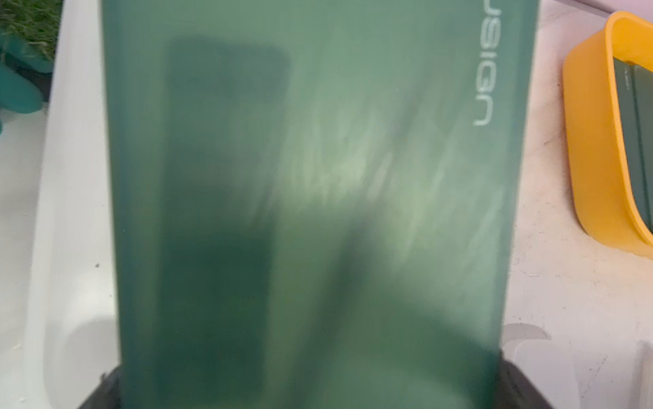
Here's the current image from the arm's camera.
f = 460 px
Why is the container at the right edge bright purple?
It isn't purple; the container at the right edge is yellow-orange.
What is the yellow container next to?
It is to the right of the large green translucent object, on the pale surface.
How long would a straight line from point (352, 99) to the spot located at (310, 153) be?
It comes to 10 mm.
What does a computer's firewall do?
It monitors network traffic and blocks connections that its rules don't allow.
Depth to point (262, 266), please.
Point (262, 266) sits about 76 mm away.
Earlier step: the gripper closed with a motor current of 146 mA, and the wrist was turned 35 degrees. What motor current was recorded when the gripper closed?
The recorded motor current was 146 mA.
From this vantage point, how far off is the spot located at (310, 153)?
72 mm.
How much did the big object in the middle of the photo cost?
The photo can't show what it cost, so I can't tell.
